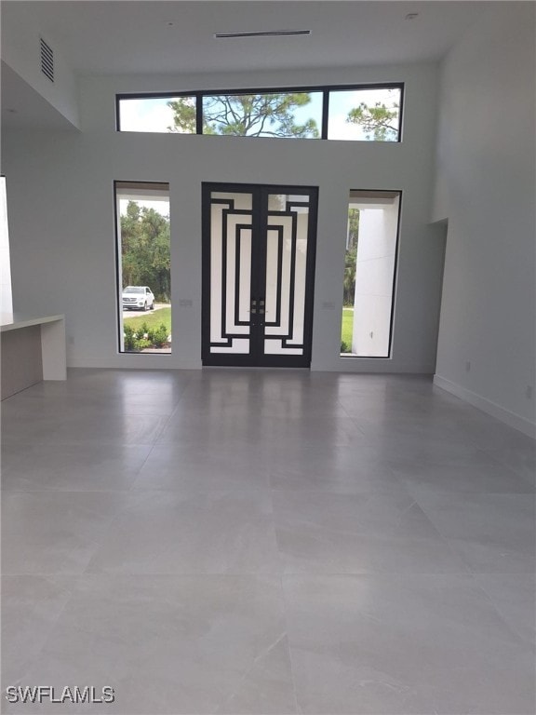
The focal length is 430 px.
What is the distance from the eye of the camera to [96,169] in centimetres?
650

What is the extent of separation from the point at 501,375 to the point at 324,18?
444cm

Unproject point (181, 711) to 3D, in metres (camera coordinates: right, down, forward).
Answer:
(-0.27, 1.12, 1.37)

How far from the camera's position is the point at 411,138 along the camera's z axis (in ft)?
21.7

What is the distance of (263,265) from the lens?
6902mm

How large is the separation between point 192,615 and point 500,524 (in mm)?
1857

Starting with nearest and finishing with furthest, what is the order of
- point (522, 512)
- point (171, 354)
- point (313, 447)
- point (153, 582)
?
1. point (153, 582)
2. point (522, 512)
3. point (313, 447)
4. point (171, 354)

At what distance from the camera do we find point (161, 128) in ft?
21.4

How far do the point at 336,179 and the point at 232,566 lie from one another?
6.09m

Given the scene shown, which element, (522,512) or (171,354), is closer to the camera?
(522,512)

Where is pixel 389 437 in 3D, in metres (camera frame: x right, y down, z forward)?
(1.14, 0.75, 4.03)

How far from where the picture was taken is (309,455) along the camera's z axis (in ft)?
11.6

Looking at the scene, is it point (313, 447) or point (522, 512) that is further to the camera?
point (313, 447)

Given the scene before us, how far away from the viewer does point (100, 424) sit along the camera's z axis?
4117mm

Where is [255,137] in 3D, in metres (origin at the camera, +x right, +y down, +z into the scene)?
(-0.19, -3.35, 6.54)

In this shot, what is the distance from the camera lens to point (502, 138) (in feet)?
15.6

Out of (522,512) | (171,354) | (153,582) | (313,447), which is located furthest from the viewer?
(171,354)

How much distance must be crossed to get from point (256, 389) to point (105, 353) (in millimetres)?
2745

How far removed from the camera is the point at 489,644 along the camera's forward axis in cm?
167

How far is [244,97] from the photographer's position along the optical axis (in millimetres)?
6582

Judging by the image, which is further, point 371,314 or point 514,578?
point 371,314

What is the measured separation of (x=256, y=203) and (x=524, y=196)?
3771mm

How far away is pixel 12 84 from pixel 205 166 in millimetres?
2622
